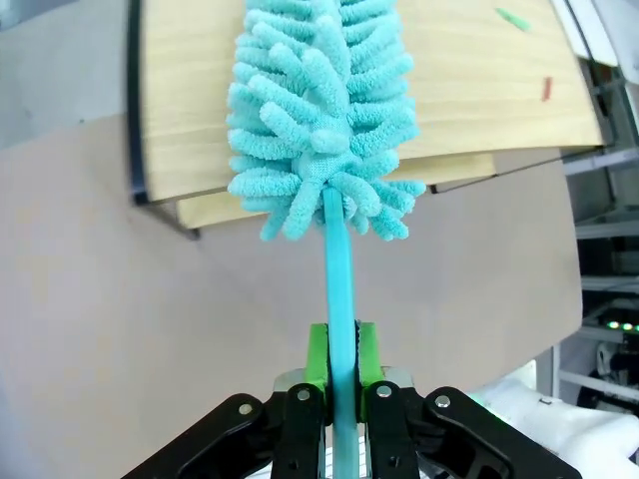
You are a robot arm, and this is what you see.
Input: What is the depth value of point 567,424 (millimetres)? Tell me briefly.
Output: The distance from the camera to point 567,424 is 557 mm.
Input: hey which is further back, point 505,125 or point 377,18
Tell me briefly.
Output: Of point 505,125 and point 377,18, the more remote from the camera is point 505,125.
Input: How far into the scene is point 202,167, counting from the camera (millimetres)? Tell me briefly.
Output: Point 202,167 appears at a camera distance of 177 mm.
